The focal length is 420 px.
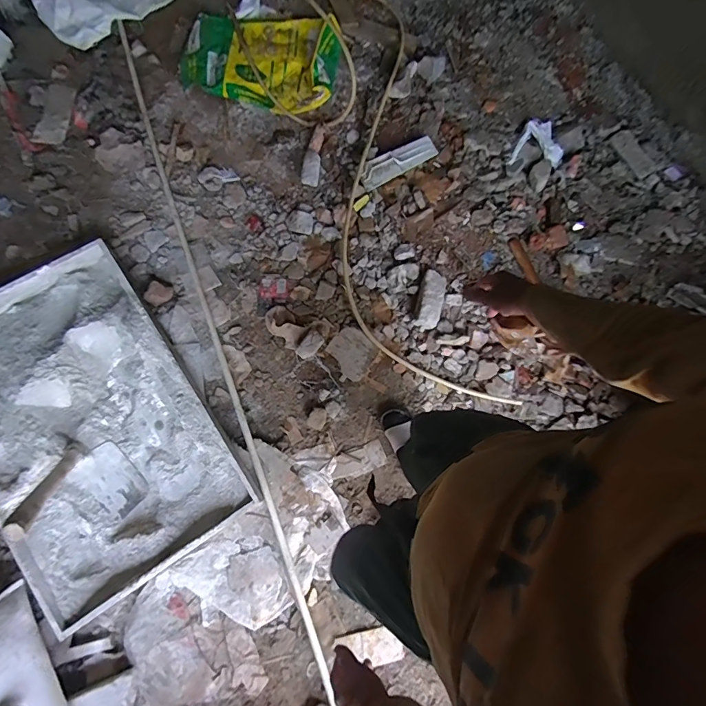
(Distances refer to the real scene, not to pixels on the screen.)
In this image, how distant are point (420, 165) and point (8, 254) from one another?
147.4 cm

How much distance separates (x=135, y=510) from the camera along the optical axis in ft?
4.019

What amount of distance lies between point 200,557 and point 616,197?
184.2cm

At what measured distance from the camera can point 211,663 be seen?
1.143 m

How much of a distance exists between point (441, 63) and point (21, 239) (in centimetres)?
167.4

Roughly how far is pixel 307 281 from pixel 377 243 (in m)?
0.281

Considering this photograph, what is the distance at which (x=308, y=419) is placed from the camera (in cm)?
134.2

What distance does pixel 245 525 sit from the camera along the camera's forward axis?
1.223 meters

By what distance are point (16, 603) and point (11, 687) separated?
18.6cm

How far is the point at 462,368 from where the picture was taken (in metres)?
1.369

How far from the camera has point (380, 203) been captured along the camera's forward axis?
1.487 m

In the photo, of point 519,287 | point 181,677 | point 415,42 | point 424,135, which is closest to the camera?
point 519,287

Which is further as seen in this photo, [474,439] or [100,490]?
[100,490]

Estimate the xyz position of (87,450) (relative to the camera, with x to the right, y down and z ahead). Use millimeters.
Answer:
(-781, 286, 1220)

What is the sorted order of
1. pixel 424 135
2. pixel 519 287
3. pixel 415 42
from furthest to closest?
1. pixel 415 42
2. pixel 424 135
3. pixel 519 287

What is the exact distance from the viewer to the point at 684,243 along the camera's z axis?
148.5cm

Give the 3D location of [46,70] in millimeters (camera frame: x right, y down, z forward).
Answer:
(-1211, -1116, 1642)

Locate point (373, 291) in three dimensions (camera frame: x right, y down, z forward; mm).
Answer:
(69, -209, 1414)

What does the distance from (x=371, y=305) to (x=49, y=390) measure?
0.993m

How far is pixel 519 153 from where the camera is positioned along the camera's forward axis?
152.7cm

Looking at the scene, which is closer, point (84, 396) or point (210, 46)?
point (84, 396)

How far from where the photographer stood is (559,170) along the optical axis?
1520 mm
